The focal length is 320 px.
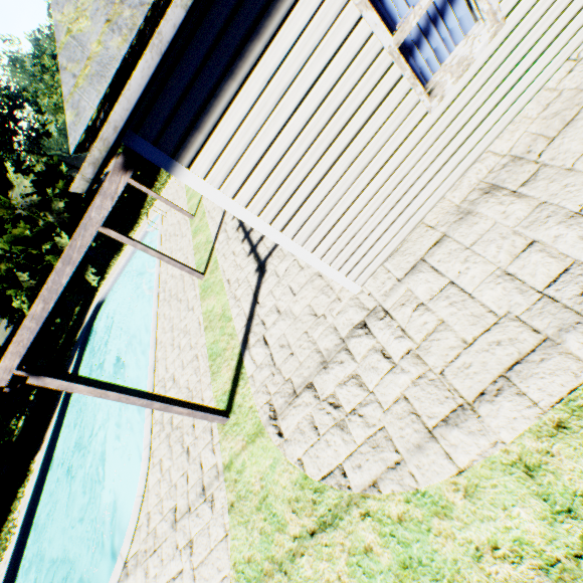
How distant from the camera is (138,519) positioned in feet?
20.8

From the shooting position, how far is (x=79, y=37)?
7.83 ft

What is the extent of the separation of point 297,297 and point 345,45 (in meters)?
3.56

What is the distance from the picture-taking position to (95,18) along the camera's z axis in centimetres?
232

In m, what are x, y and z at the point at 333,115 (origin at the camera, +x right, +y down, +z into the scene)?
(0.41, -1.74, 3.11)

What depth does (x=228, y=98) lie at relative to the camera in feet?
9.10

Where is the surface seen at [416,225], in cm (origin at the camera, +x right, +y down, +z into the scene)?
(164, -87, 418)

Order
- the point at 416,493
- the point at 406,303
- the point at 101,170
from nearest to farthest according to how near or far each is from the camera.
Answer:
the point at 101,170 → the point at 416,493 → the point at 406,303

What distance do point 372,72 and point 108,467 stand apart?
19.0m

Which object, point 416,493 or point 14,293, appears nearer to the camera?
point 416,493

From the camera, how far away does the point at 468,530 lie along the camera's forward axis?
2.56 m

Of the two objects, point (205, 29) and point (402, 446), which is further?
point (402, 446)

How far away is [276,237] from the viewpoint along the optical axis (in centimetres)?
364

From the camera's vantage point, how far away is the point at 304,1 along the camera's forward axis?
8.40 ft

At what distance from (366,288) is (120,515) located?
14.7 m

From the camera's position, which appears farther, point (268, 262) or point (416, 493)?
point (268, 262)

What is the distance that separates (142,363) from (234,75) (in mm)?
17852

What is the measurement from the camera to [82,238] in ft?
10.9

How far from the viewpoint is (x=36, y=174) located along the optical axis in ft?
83.2

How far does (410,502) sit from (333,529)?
96 centimetres

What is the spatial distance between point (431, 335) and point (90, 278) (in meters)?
28.7

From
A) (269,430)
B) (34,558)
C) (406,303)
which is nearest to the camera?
(406,303)

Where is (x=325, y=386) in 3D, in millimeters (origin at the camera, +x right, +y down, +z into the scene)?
(444, 1237, 4238)
